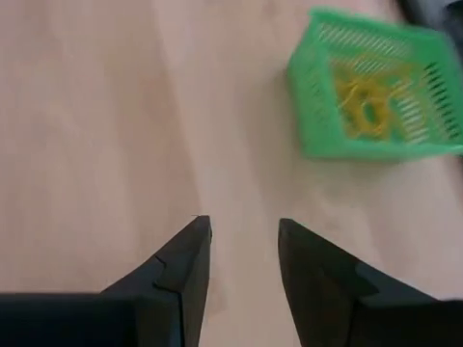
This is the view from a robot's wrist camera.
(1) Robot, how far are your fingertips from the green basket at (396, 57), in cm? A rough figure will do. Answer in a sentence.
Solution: The gap between the jaw tips and the green basket at (396, 57) is about 27cm.
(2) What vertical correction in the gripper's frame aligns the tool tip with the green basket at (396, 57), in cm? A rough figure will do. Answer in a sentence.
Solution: The TCP, moving up or down in the tool frame to center on the green basket at (396, 57), needs to go 6cm up.
